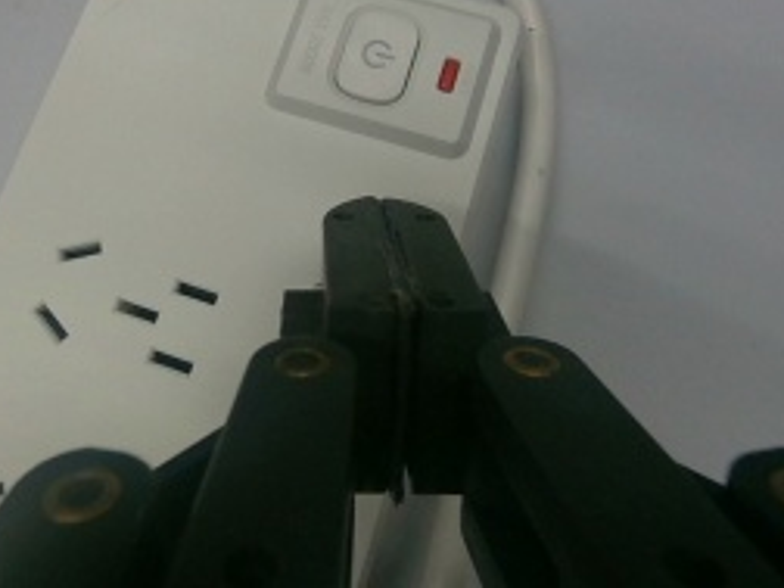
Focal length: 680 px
Grasp planning: width of the power button? 0.5 in.
Camera distance of the power strip? 5.0 in.
